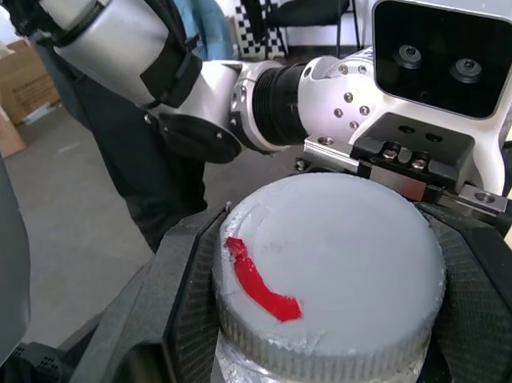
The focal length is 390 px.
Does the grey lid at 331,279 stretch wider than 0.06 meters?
no
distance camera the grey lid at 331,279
approx. 73 millimeters
